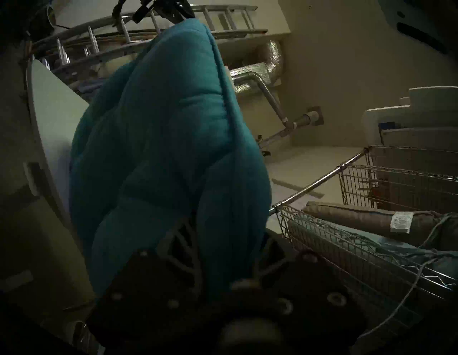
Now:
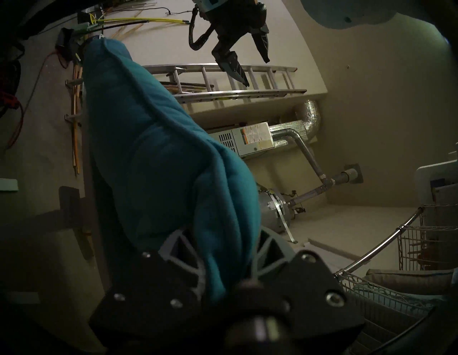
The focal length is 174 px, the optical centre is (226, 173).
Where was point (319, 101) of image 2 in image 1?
[282, 42]
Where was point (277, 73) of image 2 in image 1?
[236, 12]
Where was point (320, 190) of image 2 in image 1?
[283, 133]
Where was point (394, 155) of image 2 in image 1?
[354, 98]
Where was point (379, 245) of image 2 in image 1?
[317, 181]
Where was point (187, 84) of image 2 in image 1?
[135, 32]
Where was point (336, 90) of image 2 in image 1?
[300, 30]
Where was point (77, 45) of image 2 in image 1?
[28, 22]
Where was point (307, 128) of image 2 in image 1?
[270, 71]
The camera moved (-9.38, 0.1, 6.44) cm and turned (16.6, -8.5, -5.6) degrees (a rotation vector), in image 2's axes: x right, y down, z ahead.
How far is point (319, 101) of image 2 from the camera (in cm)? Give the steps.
Same point in image 1: (282, 42)
Lens distortion: too large to triangulate
Estimated depth ≈ 259.1 cm
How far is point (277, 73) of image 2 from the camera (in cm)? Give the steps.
Same point in image 1: (236, 12)
Lens distortion: too large to triangulate
Estimated depth ≈ 223.3 cm
